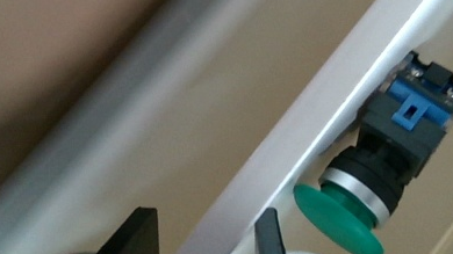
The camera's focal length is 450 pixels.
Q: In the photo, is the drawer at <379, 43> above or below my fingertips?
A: Above.
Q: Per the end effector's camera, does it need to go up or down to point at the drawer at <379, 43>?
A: Up.
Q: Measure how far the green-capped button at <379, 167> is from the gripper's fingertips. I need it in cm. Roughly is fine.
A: 7 cm.
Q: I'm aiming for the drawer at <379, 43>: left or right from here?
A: Right.
